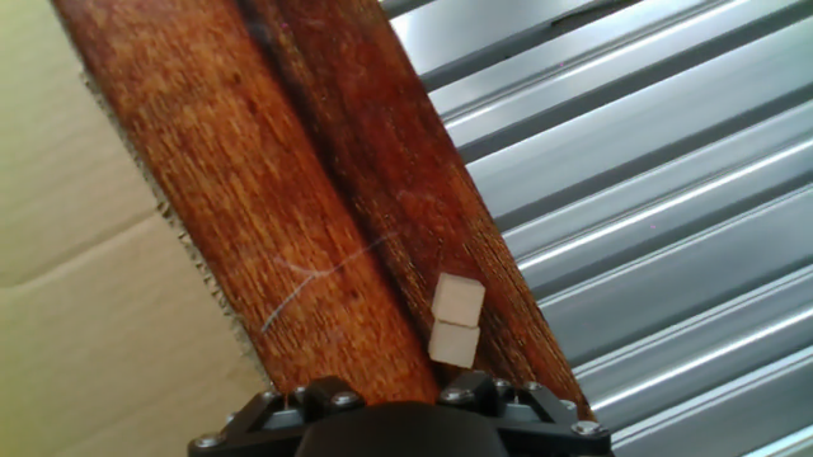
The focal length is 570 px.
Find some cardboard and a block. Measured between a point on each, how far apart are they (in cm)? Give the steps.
Cardboard: pixel (128, 375), depth ≈ 27.6 cm
Block: pixel (461, 291), depth ≈ 26.6 cm
Offset in the image plane ≈ 16.4 cm
Depth offset = 27.6 - 26.6 = 1.0 cm
Total distance = √(offset in the image plane² + depth offset²) = √(16.4² + 1.0²) = 16.4 cm
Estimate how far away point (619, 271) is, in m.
0.289
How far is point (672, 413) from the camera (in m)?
0.293
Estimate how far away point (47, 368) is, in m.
0.274
